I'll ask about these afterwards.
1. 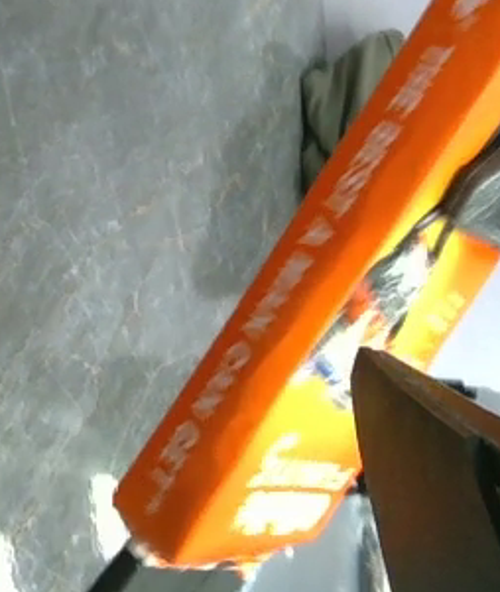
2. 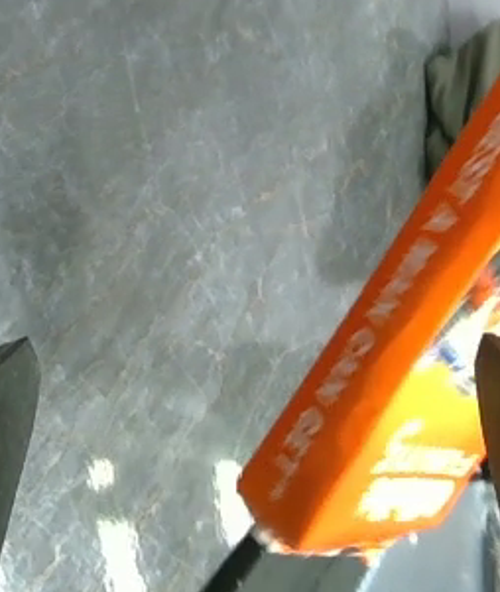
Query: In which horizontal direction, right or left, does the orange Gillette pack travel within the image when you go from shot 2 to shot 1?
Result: left
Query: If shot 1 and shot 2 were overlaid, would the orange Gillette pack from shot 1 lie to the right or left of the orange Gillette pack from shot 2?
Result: left
